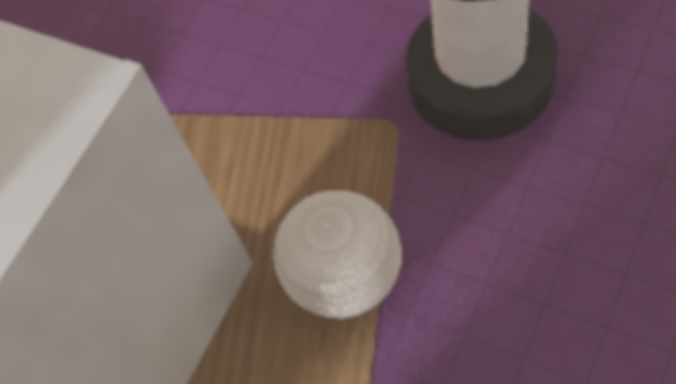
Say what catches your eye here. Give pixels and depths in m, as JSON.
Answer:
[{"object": "ball", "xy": [337, 253], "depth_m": 0.455}]

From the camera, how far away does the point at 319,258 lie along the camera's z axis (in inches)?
17.95

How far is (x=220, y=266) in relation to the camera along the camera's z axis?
1.620 ft

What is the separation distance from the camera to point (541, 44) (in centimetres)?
54.0

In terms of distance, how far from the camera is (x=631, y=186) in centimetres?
52.5

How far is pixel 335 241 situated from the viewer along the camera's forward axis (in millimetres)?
456
